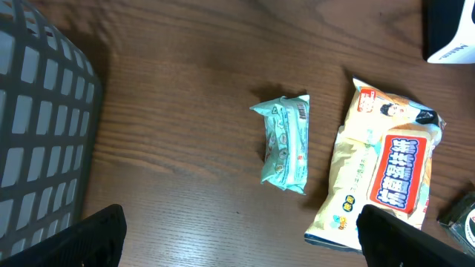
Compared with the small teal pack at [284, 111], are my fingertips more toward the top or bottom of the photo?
bottom
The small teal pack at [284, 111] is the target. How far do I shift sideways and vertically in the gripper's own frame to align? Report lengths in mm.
right by 53 mm, down by 28 mm
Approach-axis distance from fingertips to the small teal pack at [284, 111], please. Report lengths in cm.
19.3 cm
